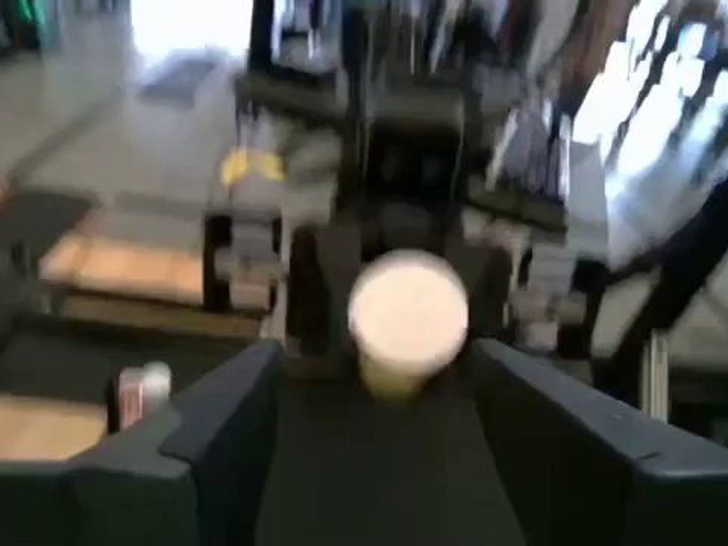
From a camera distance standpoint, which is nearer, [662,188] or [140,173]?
[140,173]

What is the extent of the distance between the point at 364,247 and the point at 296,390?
356mm

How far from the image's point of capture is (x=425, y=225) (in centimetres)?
23.1

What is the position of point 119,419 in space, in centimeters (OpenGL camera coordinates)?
(-16.7, -9.9, -32.0)

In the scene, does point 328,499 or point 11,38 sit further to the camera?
point 11,38

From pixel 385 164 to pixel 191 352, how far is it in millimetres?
413

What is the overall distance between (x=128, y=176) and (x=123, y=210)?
34.5 cm

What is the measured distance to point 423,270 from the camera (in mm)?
116

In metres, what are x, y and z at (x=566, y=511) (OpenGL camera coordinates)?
(0.029, -0.035, -0.072)

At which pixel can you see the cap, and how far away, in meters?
[405, 310], 0.113 meters

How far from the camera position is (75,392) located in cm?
48.2

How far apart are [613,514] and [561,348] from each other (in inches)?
7.23

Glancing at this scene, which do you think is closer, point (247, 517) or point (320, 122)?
point (247, 517)

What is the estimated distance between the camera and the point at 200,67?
4065mm

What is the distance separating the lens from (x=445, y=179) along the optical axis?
237 millimetres

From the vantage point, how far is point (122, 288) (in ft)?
1.966

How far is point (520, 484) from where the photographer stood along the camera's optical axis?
3.35 inches

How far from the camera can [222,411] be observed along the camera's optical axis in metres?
0.069
